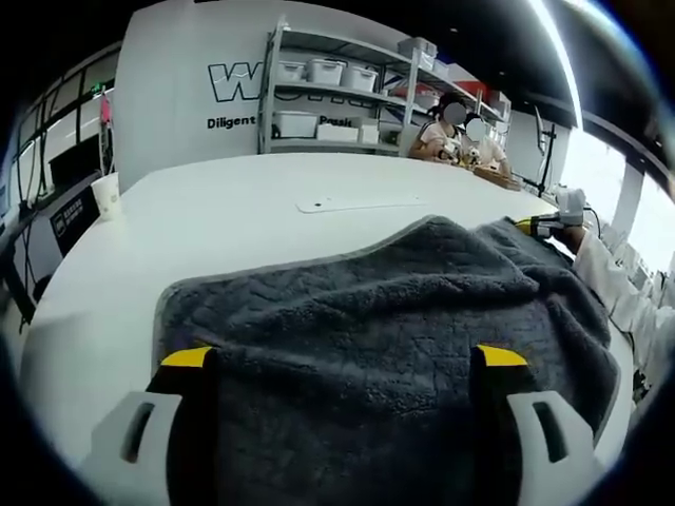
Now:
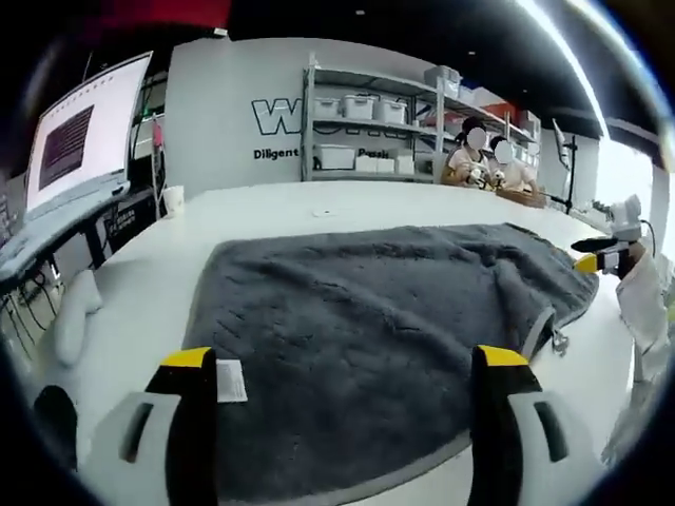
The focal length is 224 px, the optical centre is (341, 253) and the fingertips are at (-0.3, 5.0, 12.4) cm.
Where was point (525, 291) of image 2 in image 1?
[583, 335]
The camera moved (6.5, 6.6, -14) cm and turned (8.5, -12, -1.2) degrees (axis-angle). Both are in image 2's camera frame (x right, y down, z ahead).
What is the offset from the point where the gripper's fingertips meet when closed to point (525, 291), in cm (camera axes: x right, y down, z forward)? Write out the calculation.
Same point in image 1: (583, 335)
Lens distortion: too large to triangulate
Depth ≈ 17.6 cm
Right of the camera ≈ 19.7 cm
Down from the camera ≈ 4.1 cm
From the fingertips = (right, down, depth) - fingertips = (19.7, 4.1, 17.6) - (-0.3, 5.0, 12.4) = (20.0, -0.9, 5.2) cm
If I closed now, would that point be between the fingertips? no
